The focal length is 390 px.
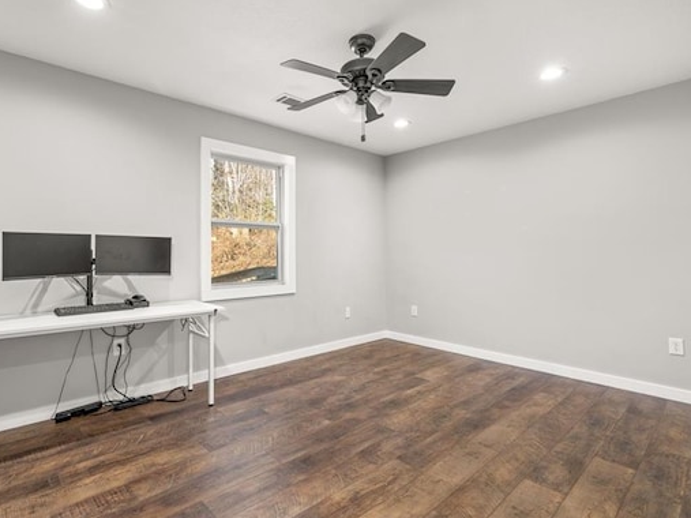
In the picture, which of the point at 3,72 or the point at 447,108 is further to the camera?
the point at 447,108

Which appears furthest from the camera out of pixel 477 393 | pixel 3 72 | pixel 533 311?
pixel 533 311

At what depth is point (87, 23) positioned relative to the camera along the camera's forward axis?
7.20 ft

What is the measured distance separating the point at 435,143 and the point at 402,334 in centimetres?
247

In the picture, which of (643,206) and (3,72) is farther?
(643,206)

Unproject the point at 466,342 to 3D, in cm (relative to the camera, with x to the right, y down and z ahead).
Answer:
(137, 97, 461)

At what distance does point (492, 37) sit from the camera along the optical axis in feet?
8.44

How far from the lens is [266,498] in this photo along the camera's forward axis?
5.96 ft

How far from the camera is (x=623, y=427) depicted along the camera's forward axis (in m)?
2.80

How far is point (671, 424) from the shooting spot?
2.87 meters

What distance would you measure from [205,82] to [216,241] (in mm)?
1434

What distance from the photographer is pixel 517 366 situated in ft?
13.7

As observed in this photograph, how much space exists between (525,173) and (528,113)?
58 cm

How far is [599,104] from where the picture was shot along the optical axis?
3710mm

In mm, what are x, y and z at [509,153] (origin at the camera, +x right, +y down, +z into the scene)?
(1698, -1111, 4276)

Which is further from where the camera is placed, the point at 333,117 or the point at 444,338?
the point at 444,338

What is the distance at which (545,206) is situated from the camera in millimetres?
4025

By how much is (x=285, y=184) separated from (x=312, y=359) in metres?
1.95

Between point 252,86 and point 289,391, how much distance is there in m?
2.54

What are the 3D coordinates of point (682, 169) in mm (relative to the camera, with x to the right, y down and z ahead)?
(2637, -704, 3341)

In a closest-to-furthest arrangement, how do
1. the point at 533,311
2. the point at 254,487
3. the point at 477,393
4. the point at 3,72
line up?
the point at 254,487 < the point at 3,72 < the point at 477,393 < the point at 533,311

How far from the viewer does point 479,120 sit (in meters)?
4.10

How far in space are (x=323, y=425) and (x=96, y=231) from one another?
223 centimetres
